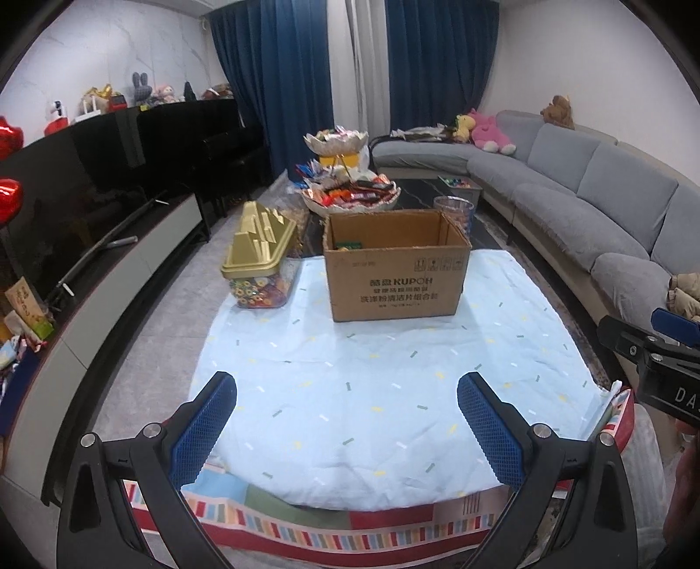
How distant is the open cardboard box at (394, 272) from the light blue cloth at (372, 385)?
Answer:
18 centimetres
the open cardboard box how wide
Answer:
23 centimetres
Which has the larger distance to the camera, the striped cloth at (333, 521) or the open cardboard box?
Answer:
the open cardboard box
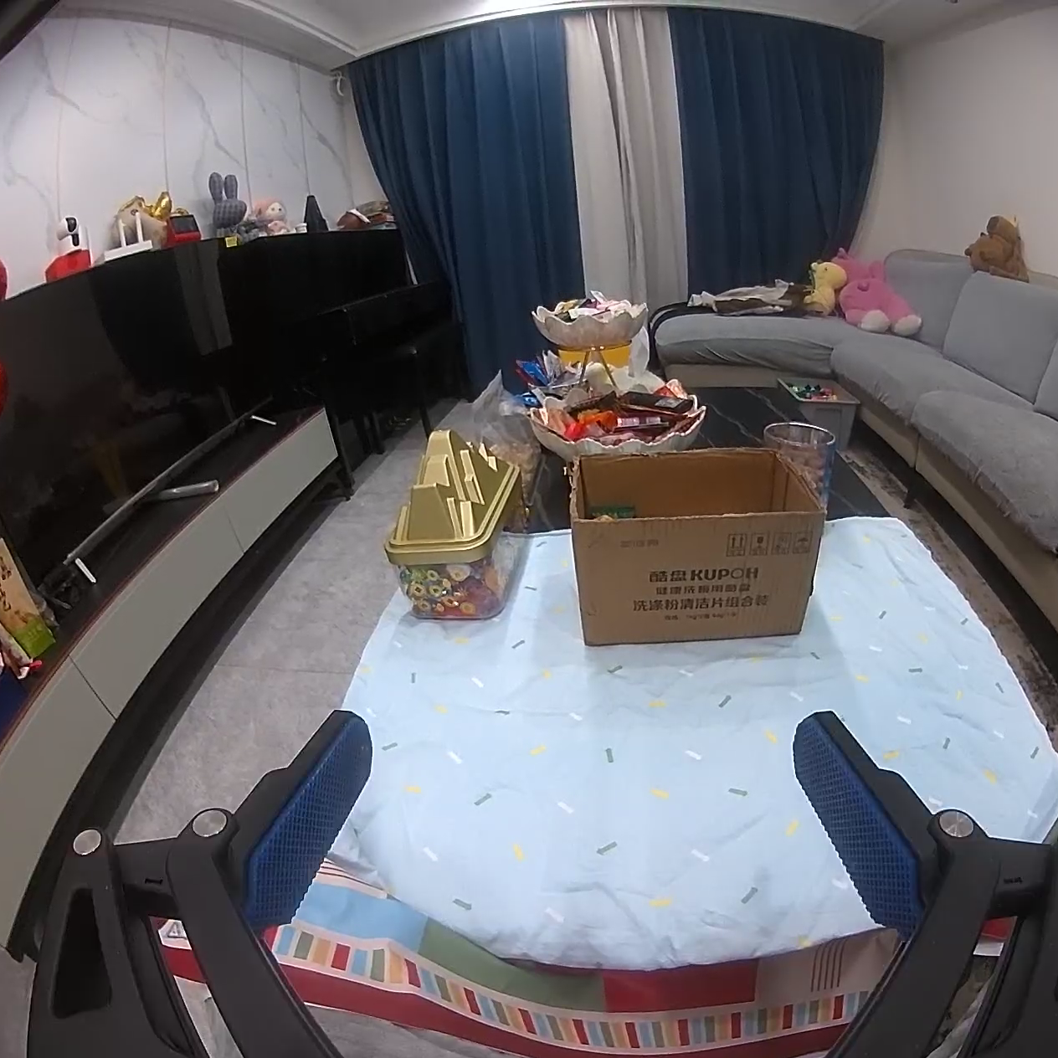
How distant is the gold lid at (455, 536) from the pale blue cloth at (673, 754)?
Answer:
31 centimetres
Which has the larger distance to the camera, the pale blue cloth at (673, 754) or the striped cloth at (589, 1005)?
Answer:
the pale blue cloth
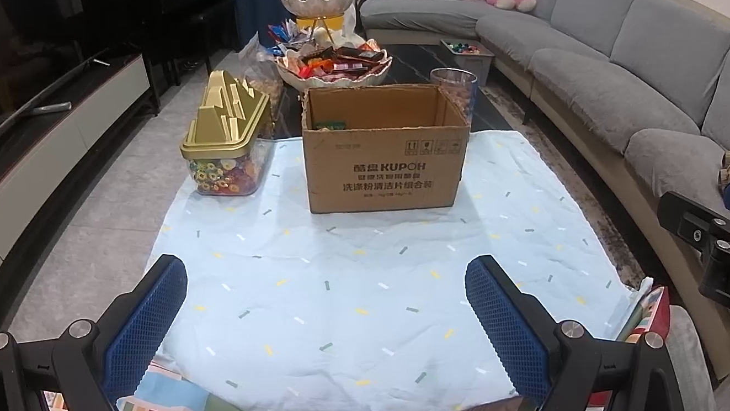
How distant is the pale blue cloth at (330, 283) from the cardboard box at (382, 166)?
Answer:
18 centimetres
